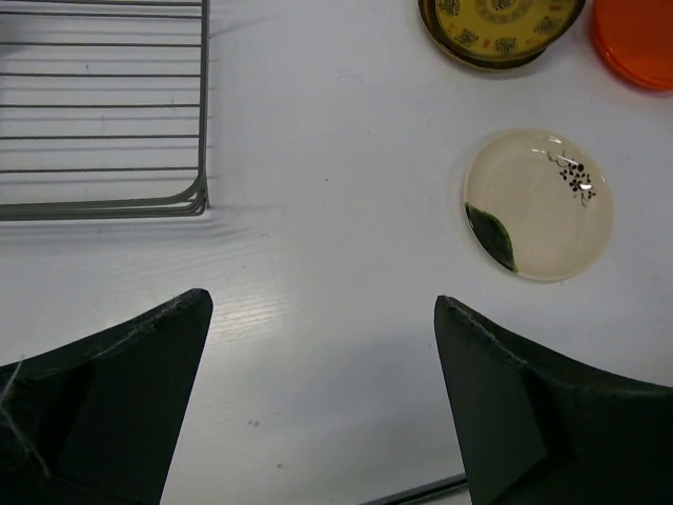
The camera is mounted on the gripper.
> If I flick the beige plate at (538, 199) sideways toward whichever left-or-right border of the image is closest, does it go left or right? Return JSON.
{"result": "right"}
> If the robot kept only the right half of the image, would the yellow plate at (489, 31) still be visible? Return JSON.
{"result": "yes"}
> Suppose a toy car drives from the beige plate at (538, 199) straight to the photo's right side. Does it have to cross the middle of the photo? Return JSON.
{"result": "no"}
